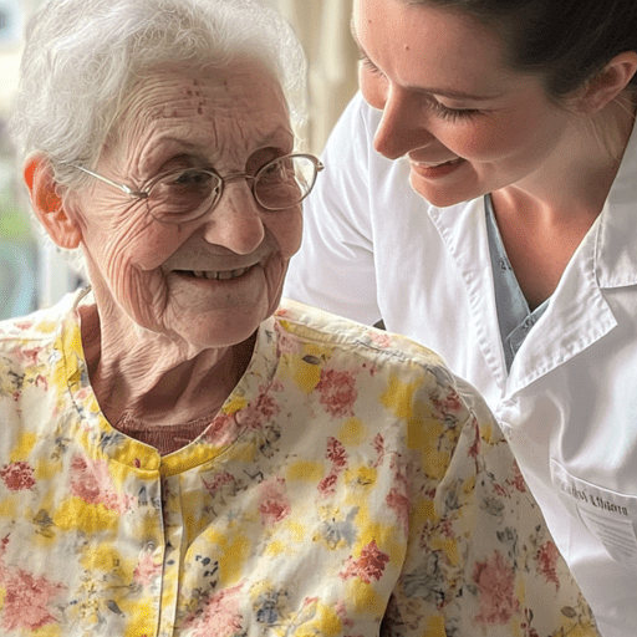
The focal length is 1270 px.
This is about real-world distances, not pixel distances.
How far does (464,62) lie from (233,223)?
26 cm

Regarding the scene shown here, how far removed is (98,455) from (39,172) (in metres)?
0.26

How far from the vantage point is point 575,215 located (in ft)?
4.45

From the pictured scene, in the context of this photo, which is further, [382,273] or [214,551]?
[382,273]

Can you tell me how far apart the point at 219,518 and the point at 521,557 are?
264 mm

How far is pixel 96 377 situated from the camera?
1.17 m

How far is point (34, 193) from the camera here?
1149 millimetres

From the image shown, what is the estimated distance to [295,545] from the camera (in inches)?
42.2

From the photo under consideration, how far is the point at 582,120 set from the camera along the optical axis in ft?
4.21

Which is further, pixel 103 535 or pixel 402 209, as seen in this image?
pixel 402 209

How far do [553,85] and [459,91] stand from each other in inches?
3.6

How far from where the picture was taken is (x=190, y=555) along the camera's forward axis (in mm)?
1086

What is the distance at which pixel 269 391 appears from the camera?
112 cm

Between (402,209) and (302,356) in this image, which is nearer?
(302,356)

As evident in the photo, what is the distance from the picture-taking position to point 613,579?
1.38 m

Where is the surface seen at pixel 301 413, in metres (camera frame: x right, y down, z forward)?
(-0.01, 0.08, 1.11)

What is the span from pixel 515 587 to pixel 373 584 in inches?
5.3

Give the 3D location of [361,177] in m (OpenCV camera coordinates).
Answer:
(0.05, -0.17, 1.50)

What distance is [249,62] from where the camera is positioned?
1.10 metres

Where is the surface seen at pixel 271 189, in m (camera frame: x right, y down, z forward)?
(-0.04, -0.11, 1.10)

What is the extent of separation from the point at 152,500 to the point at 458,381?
0.93ft
